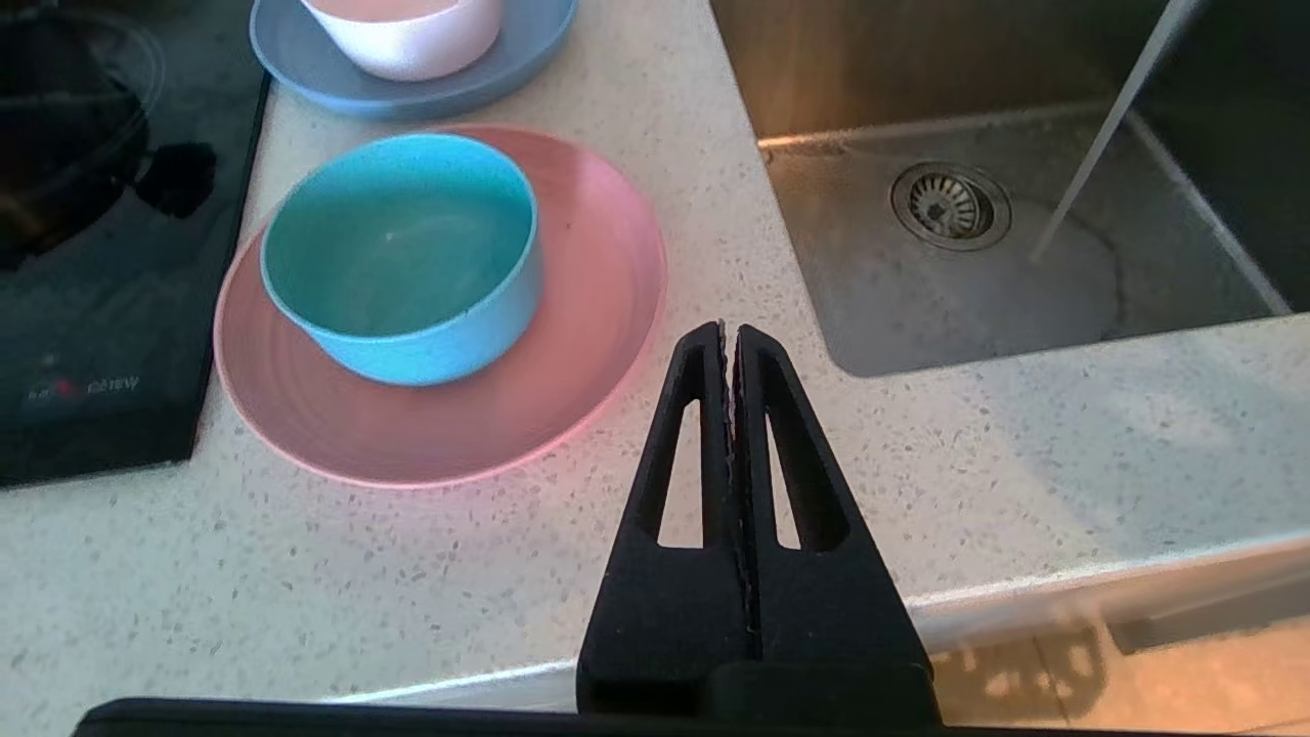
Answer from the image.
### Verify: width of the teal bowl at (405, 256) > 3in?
Yes

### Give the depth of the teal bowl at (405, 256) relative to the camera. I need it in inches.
Roughly 13.0in

